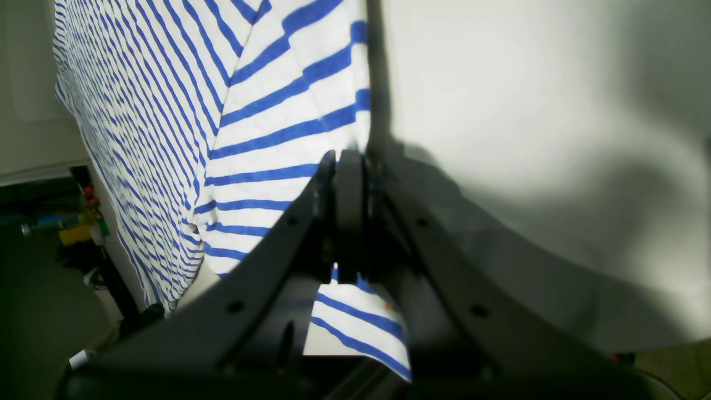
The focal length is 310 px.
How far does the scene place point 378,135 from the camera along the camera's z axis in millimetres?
108

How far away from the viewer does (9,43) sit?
0.58 metres

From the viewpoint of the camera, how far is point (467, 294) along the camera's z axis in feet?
0.20

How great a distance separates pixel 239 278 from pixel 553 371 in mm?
59

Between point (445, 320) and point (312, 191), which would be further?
point (312, 191)

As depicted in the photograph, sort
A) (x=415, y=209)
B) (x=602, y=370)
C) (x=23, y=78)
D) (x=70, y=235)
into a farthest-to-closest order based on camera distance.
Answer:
(x=70, y=235) → (x=23, y=78) → (x=415, y=209) → (x=602, y=370)

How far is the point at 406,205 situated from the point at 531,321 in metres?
0.04

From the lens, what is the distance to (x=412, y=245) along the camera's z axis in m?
0.07

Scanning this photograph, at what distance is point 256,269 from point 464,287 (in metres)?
0.04

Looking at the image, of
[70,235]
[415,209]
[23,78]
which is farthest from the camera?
[70,235]

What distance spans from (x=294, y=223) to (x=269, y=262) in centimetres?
1.6

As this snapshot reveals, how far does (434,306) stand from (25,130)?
84.2 centimetres

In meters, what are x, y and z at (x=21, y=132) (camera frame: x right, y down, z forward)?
(-0.639, -0.130, 0.568)

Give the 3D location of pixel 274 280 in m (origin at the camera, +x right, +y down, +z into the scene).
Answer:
(-0.017, 0.017, 0.064)

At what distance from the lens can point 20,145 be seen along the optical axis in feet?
1.85

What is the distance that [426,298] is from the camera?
0.07 m

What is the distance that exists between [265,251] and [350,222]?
2.5cm

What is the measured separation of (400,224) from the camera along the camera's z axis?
3.23 inches

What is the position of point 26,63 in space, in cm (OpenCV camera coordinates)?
(-65.8, -27.4, 59.2)

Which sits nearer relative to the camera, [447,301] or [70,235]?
[447,301]

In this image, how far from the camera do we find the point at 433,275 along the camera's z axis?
2.58 inches

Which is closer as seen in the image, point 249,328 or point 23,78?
point 249,328

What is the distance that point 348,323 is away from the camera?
5.85 inches
